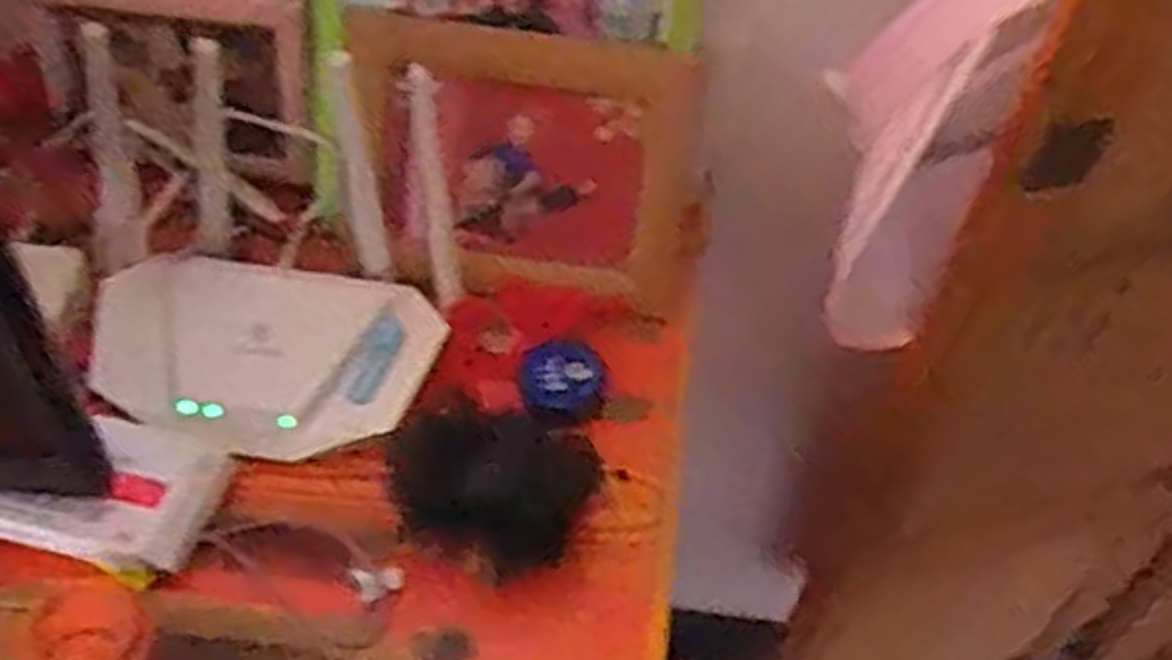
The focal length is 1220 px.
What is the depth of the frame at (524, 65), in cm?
77.1
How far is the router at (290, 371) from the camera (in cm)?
73.4
